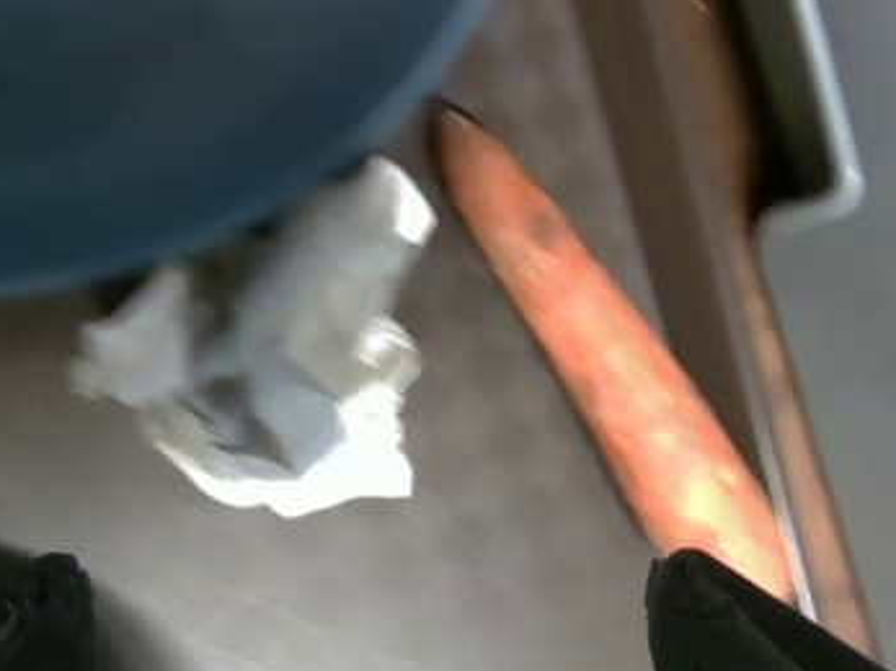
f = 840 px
Q1. If every pixel's y were replaced by height minus y, which side would the carrot land on, left or right?
A1. right

Q2. Measuring the carrot's sideways offset from the gripper along the camera's right-to-left axis, is it negative or positive?
A2. negative

